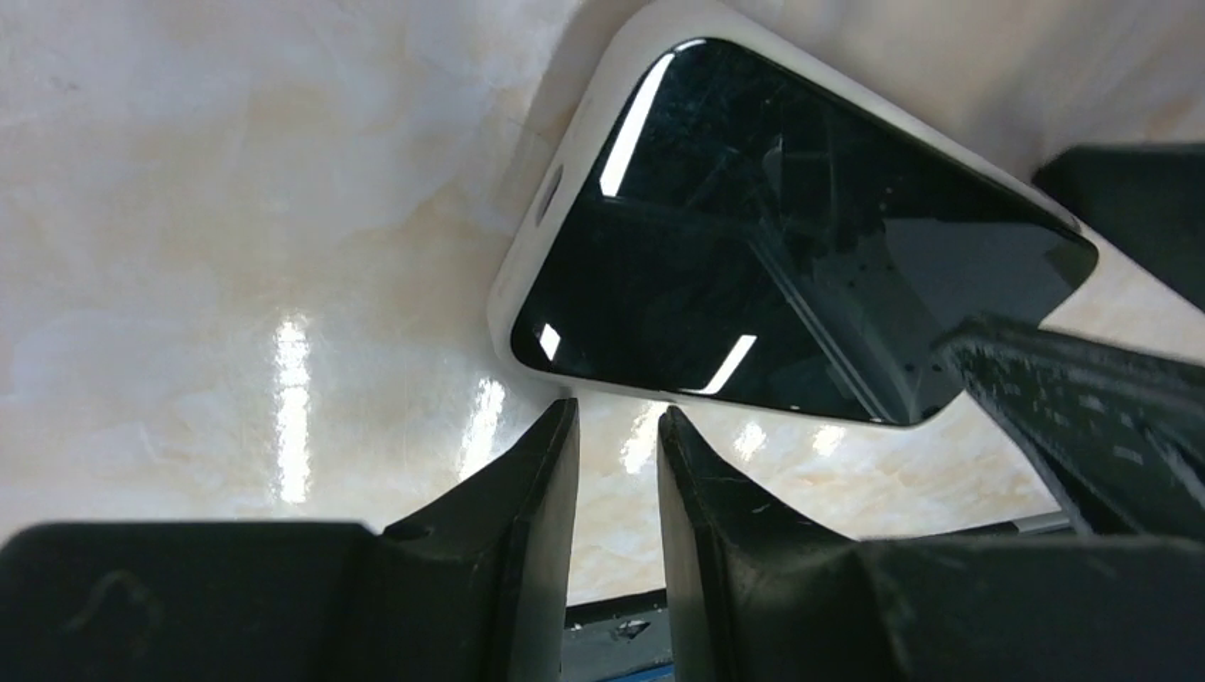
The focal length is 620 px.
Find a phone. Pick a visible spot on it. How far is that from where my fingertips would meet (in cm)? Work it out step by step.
Where the fingertips would meet: at (612, 421), depth ≈ 14.9 cm
Phone: at (768, 235), depth ≈ 12.1 cm
Ahead = object depth - fingertip depth = 12.1 - 14.9 = -2.8 cm
Right of the fingertips ≈ 3.1 cm
Down from the fingertips ≈ -4.0 cm
Straight-line distance = √(ahead² + right² + down²) = √((-2.8)² + 3.1² + (-4.0)²) = 5.8 cm
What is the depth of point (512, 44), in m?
0.092
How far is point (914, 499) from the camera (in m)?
0.282
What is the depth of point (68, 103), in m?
0.078
